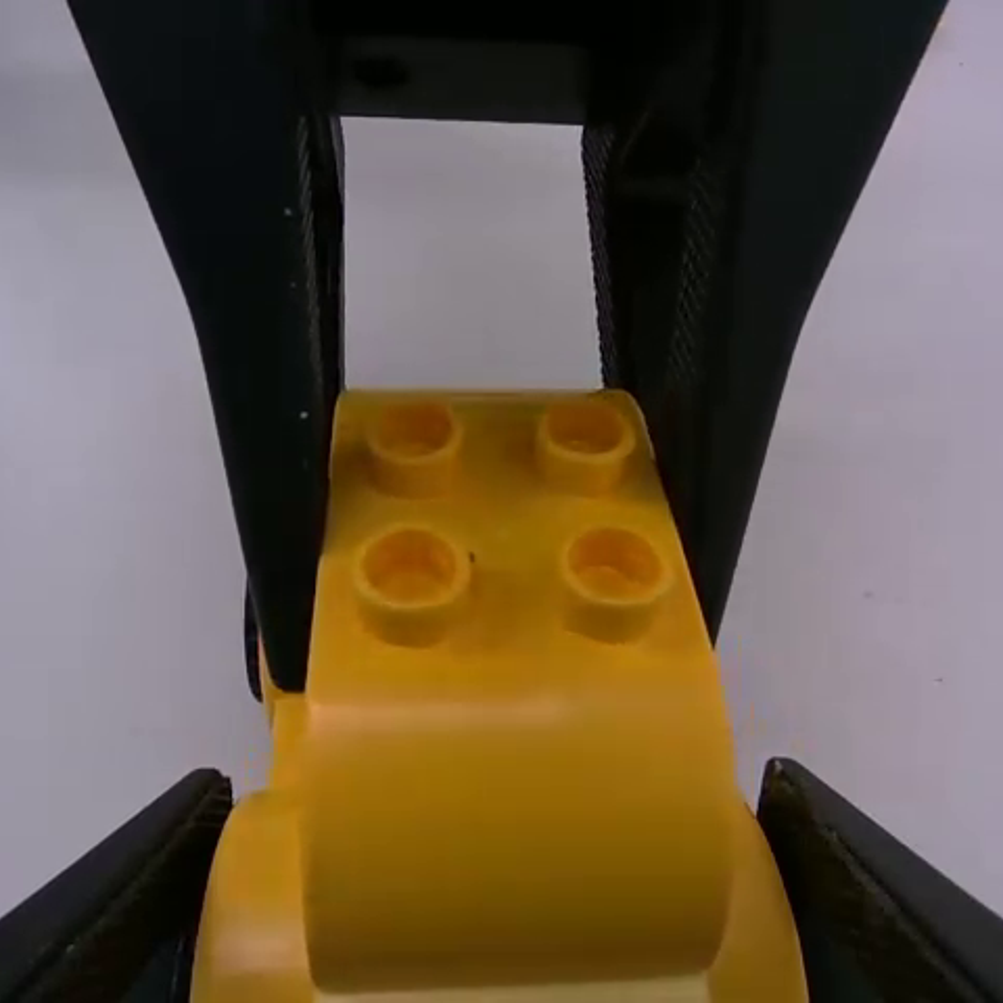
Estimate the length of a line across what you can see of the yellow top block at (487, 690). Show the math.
Actual span: about 3.3 cm
Edge pixels: (308, 690), (719, 690)
Span in the image = 719 - 308 = 411 px
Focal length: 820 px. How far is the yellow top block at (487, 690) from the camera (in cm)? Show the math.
Distance from the camera = focal length * actual span / span in the image = 820 * 3.3 / 411 = 6.6 cm
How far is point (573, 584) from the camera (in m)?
0.068
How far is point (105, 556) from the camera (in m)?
0.144
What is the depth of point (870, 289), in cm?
21.8
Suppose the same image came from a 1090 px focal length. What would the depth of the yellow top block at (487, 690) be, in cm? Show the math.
Distance from the camera = focal length * actual span / span in the image = 1090 * 3.3 / 411 = 8.8 cm
